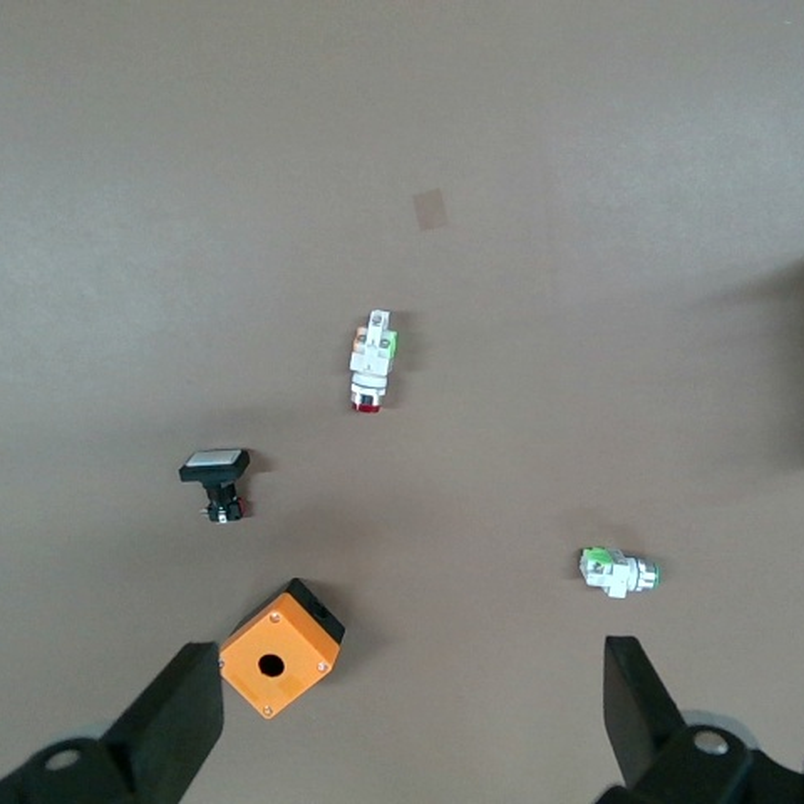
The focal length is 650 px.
Tell me the gap between the fingertips and the orange box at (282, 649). [millimeters] Write numbers in words.
Four hundred eight millimetres
